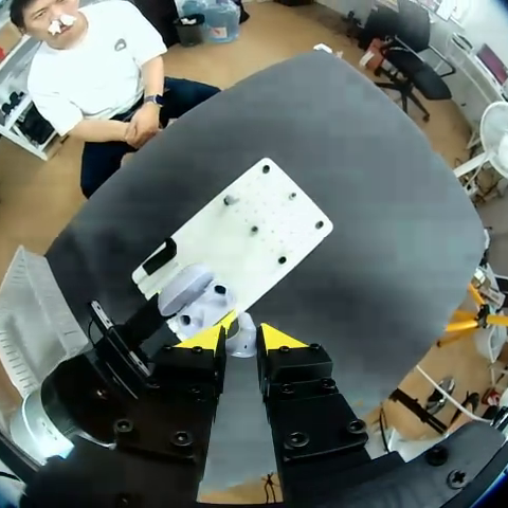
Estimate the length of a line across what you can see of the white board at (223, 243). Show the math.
Real span ≈ 15.9 cm
Edges: (197, 214), (267, 292)
Span in pixels = √((267 - 197)² + (292 - 214)²) = 105 px
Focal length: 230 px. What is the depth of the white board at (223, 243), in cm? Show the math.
Distance = focal length × real span / span in pixels = 230 × 15.9 / 105 = 34.8 cm
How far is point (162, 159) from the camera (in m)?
0.361
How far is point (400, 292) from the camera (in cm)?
32.9
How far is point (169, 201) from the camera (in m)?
0.351
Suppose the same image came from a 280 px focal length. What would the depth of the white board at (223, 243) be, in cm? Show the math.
Distance = focal length × real span / span in pixels = 280 × 15.9 / 105 = 42.4 cm
